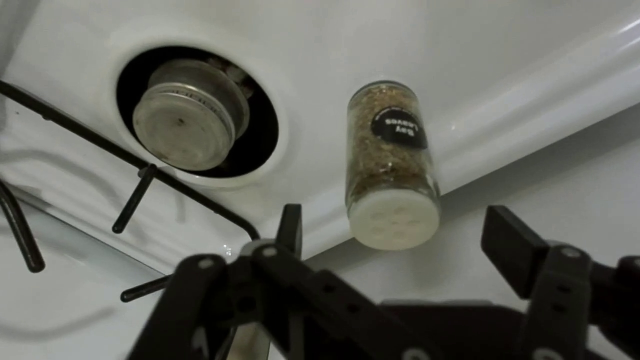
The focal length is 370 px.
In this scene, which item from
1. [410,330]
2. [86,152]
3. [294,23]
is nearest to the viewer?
[410,330]

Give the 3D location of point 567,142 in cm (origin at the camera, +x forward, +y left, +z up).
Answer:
(24.7, -16.5, 2.6)

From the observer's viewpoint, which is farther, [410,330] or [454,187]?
[454,187]

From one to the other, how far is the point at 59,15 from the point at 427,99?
0.21 m

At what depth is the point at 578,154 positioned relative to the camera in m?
0.24

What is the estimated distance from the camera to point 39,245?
260 millimetres

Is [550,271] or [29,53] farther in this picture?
[29,53]

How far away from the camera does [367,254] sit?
32.7 centimetres

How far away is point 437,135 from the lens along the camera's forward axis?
0.24 meters

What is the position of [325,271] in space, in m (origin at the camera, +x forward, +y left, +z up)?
(0.099, -0.001, -0.025)

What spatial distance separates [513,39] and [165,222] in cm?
27.7

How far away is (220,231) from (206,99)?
0.14m

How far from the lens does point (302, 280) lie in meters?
0.10

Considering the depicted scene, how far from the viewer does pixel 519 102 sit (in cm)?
21.1

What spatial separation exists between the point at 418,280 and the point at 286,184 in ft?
0.42

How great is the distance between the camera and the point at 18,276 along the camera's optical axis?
24.7 cm

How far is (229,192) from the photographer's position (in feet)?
0.93

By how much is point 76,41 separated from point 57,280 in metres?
0.17

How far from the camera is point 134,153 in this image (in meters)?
0.26

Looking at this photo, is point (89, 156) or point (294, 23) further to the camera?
point (89, 156)

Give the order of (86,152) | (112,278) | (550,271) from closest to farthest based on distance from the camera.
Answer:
1. (550,271)
2. (86,152)
3. (112,278)

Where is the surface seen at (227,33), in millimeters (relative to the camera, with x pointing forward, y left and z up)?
(199, 51, 80)

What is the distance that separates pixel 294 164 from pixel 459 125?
0.11 meters
